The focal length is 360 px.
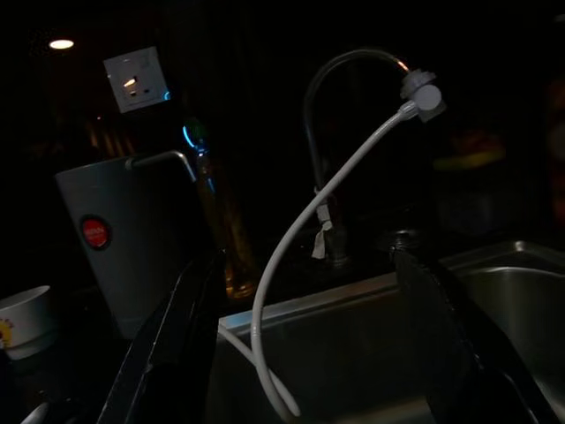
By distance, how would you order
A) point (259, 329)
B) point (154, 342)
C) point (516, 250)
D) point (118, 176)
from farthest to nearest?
point (516, 250)
point (118, 176)
point (259, 329)
point (154, 342)

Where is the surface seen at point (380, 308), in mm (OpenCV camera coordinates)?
(132, 142, 488)

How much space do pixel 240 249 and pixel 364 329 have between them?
20.4cm

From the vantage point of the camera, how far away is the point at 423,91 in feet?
1.329

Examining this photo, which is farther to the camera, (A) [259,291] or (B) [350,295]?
(B) [350,295]

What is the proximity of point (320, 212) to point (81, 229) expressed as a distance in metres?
0.316

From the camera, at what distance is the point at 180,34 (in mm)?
531

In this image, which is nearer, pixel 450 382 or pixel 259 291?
pixel 450 382

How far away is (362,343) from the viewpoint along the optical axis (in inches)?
19.36

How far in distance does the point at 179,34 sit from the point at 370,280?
451mm

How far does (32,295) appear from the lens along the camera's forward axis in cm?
53.4

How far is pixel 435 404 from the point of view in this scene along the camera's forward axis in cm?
8.8

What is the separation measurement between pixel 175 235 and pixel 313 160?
0.219m

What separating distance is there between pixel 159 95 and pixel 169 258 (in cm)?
24.6

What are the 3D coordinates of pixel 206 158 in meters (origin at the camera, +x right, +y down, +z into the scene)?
(-0.108, -0.063, 0.499)

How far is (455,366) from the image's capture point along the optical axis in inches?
2.81

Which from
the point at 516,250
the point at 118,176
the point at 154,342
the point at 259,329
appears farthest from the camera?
the point at 516,250

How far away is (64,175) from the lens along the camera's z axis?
43.6 cm

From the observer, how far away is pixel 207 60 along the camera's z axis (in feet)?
1.767

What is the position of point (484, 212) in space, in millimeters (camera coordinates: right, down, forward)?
(293, 13, 527)

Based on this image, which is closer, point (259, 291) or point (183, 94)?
point (259, 291)

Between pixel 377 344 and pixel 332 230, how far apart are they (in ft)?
0.552

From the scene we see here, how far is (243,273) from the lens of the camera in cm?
52.8
